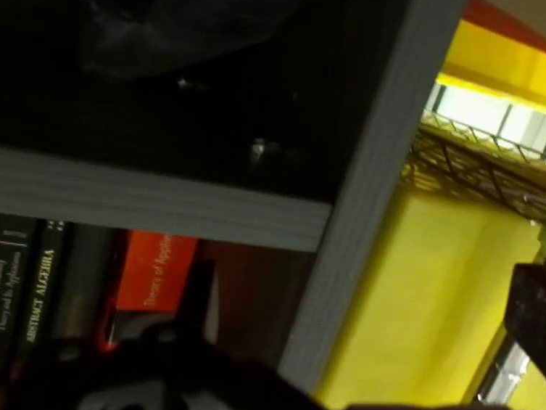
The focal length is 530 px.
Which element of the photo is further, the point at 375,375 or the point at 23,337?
the point at 23,337

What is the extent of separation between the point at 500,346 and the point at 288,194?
0.638 feet

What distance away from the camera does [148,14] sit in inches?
13.47

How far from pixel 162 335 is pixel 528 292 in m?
0.103

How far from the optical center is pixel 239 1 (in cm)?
30.2

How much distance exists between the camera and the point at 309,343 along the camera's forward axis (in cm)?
26.1

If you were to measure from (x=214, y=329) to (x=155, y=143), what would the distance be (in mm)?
124

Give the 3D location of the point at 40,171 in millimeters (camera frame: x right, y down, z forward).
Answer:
(-83, -12, 189)

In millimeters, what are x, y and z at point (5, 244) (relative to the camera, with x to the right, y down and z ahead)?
(-194, 29, 383)

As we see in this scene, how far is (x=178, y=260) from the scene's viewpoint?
1.298 ft

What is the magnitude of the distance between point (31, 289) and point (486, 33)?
451mm

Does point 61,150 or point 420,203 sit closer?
point 61,150

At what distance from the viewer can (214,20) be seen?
0.324 meters

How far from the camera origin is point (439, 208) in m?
0.332

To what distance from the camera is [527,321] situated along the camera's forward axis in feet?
0.490

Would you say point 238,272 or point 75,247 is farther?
point 75,247

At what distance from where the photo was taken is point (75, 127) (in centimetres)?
23.0
